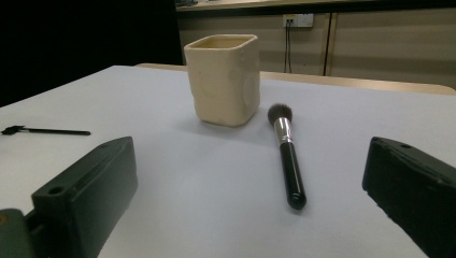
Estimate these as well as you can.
Prompt: To nest the cup onto the handle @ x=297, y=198, which horizontal direction must the cup move as the camera sees it: left or right?
Response: Right

Prompt: Would a person facing the camera see the handle to the right of the cup?
Response: No

